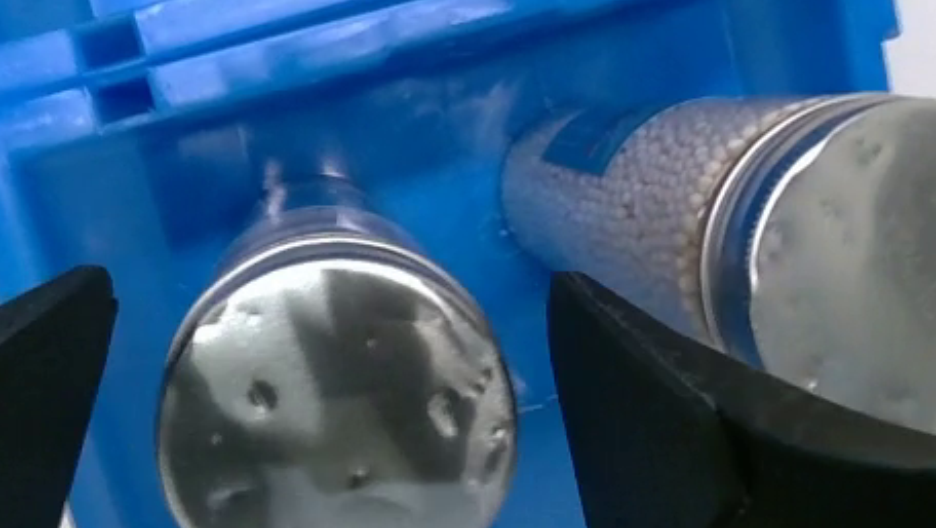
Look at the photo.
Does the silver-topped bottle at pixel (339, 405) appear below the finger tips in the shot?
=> Yes.
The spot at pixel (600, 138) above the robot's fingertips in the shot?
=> Yes.
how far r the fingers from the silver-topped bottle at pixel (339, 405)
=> It's 40 mm.
